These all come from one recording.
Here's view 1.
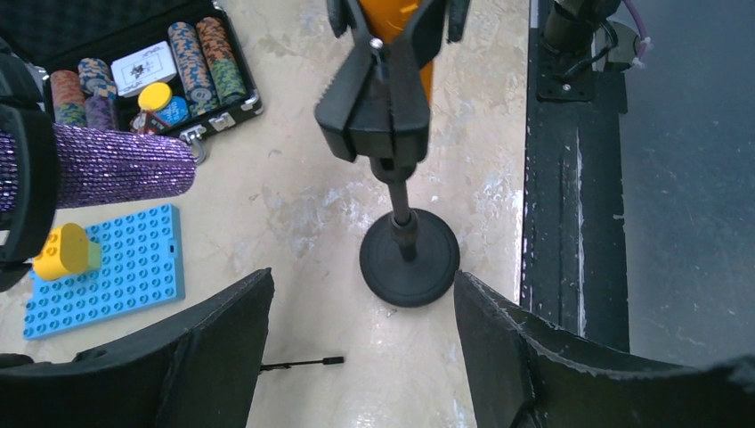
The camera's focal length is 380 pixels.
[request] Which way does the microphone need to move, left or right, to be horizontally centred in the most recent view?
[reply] right
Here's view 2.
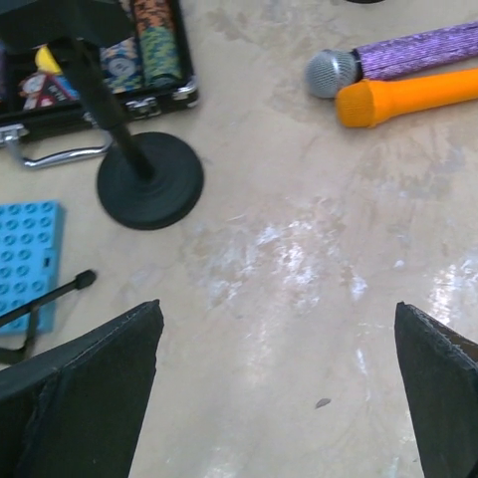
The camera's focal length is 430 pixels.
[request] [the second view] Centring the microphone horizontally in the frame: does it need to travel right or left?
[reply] left
